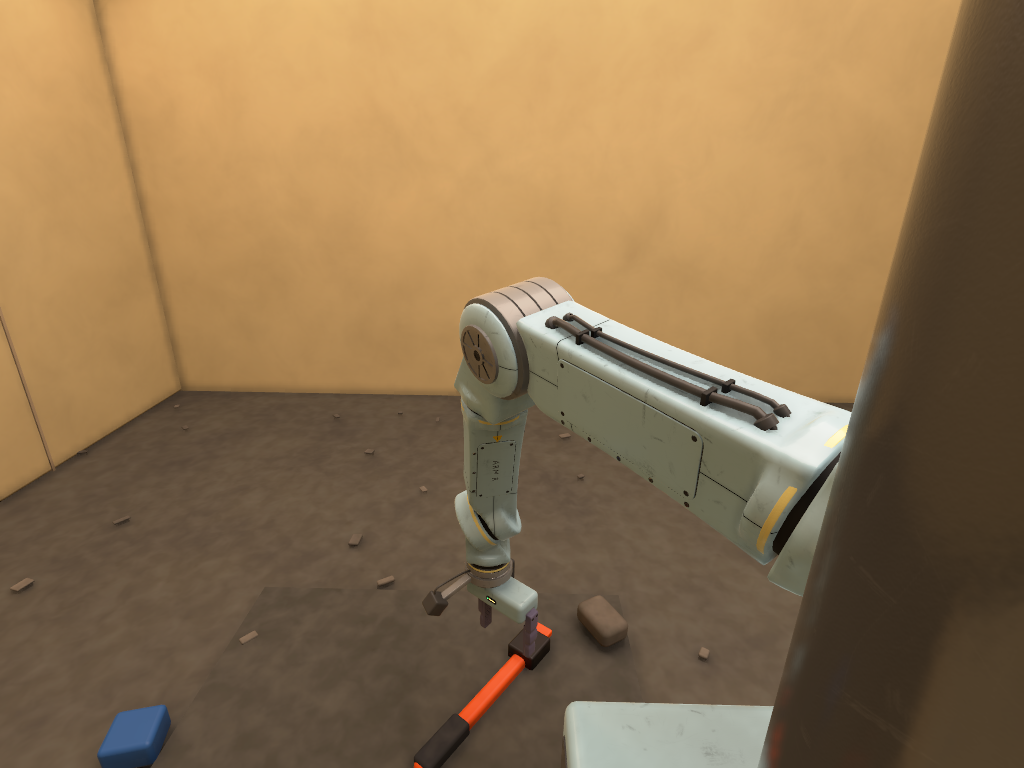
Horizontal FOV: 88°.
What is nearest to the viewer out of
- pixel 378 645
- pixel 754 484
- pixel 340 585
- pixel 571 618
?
pixel 754 484

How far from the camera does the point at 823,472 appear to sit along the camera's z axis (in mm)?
278

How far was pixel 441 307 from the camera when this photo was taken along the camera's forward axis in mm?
1972

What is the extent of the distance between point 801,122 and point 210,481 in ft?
6.957

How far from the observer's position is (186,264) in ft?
6.342

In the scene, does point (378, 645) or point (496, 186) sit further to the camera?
point (496, 186)

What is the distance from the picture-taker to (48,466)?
152.0 cm

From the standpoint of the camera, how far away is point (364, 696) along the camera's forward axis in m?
0.872

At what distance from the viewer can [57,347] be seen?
1.542 metres

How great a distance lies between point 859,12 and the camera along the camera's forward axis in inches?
63.70

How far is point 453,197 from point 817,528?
1755 mm

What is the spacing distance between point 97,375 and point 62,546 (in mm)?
675

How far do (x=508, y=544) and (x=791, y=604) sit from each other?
692mm

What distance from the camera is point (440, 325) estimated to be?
1997mm

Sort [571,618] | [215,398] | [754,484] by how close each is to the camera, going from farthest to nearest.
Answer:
[215,398] → [571,618] → [754,484]

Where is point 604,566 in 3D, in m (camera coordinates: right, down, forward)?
(0.206, 0.406, 1.184)

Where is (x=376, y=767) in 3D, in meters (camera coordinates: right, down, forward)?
(-0.195, 0.553, 0.768)

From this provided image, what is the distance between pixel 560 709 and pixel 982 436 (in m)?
0.956

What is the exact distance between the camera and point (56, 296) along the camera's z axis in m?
1.536

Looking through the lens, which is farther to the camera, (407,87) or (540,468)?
(407,87)

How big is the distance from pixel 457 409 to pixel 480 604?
3.962ft

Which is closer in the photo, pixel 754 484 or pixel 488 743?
pixel 754 484

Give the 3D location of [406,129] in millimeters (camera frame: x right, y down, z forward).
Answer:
(-348, -840, 1759)
